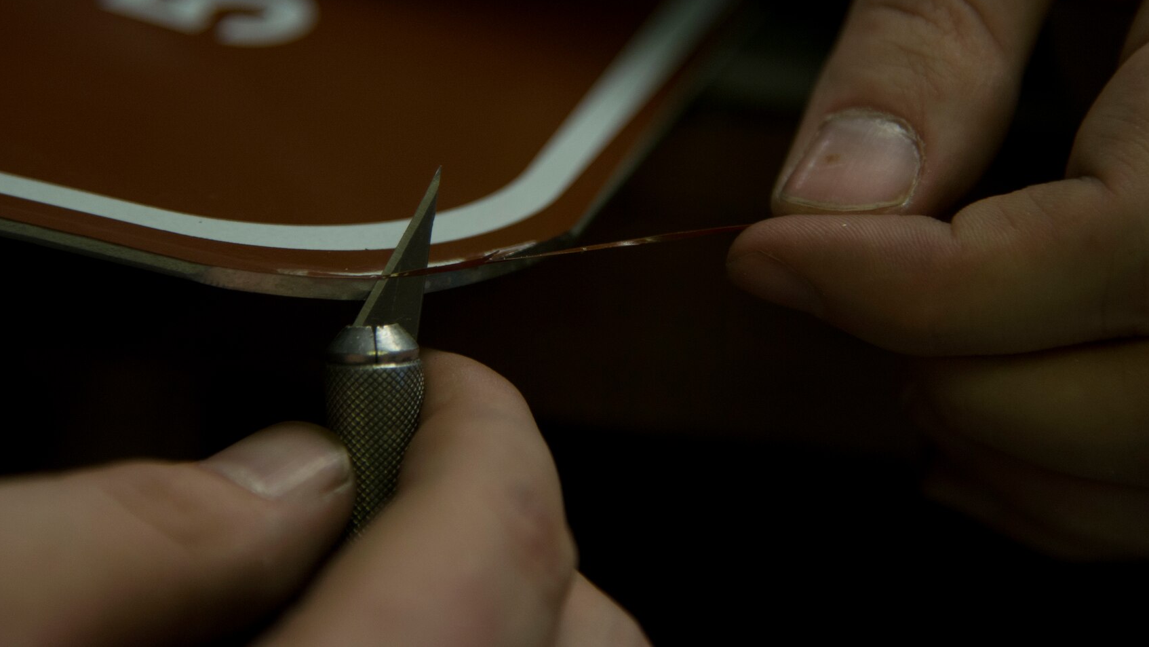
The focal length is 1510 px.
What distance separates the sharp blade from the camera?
17.0 centimetres
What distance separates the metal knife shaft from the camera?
16.1 centimetres
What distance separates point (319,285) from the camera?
17.2 centimetres
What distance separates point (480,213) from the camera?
18.6 centimetres
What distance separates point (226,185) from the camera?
18.4 centimetres
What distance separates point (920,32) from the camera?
19.4 centimetres
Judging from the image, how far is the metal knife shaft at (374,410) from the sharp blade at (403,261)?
1.8 centimetres
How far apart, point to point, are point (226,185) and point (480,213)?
3.1 centimetres
